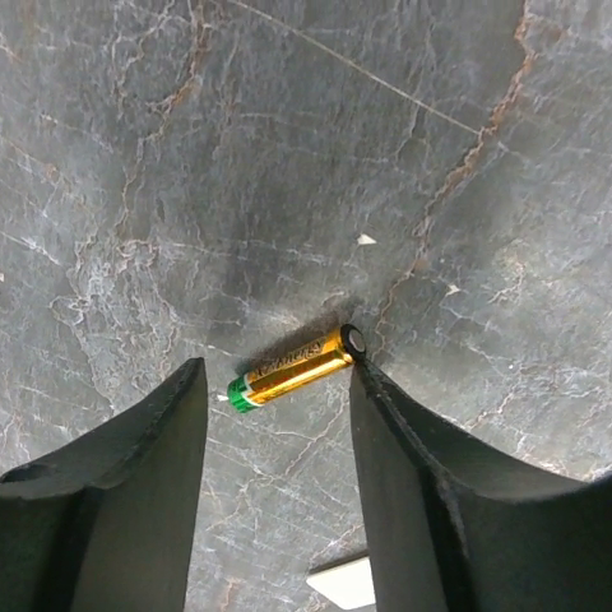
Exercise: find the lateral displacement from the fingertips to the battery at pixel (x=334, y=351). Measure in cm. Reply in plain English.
With respect to the gripper tips, the lateral displacement of the battery at pixel (x=334, y=351) is 1.4 cm right.

